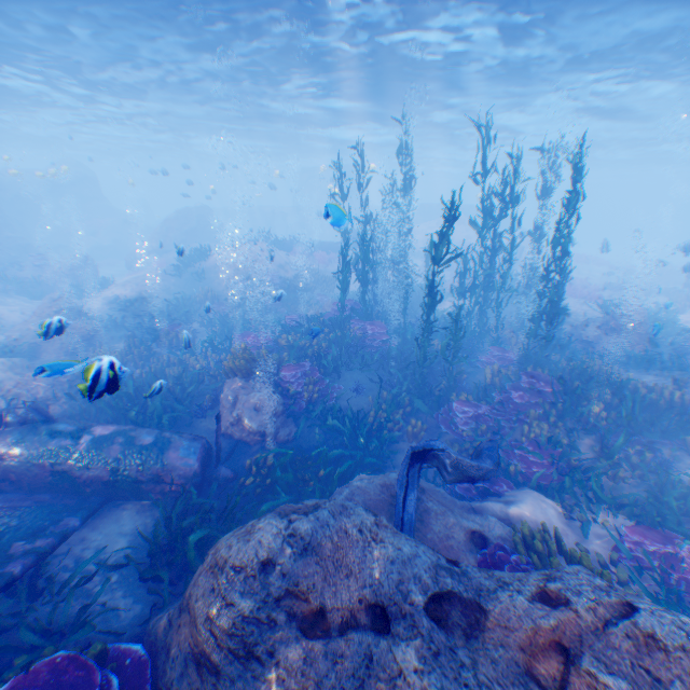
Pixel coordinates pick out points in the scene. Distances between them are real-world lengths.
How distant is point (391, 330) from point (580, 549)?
376 inches

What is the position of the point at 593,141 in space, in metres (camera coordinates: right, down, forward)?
(25.82, -21.11, 35.84)

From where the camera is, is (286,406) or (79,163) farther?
(79,163)

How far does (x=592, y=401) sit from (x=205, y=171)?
80225mm

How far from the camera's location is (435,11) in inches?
515

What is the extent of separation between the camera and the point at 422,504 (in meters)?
6.25

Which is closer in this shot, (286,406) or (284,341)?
(286,406)

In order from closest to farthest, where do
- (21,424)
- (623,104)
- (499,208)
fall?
1. (21,424)
2. (499,208)
3. (623,104)

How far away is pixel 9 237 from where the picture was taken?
24.5 m

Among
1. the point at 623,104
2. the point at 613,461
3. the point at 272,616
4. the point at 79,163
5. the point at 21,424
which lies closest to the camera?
the point at 272,616

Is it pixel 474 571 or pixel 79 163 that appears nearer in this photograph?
pixel 474 571

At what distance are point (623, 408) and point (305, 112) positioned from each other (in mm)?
28794

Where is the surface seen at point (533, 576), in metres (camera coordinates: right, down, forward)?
(2.12, 2.60, 3.88)

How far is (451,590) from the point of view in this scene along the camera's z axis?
3.79 metres

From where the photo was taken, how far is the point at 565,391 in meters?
9.52

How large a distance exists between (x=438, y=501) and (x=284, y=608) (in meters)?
3.57

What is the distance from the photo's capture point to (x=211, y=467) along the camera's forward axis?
7.71 meters

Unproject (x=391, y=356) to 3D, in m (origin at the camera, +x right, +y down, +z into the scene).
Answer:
(1.67, 0.40, 12.32)

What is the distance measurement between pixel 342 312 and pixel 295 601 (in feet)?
33.2

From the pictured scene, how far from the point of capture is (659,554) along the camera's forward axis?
587cm

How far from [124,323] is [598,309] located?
1001 inches

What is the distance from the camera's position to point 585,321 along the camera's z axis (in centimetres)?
1622

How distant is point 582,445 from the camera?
8.61m
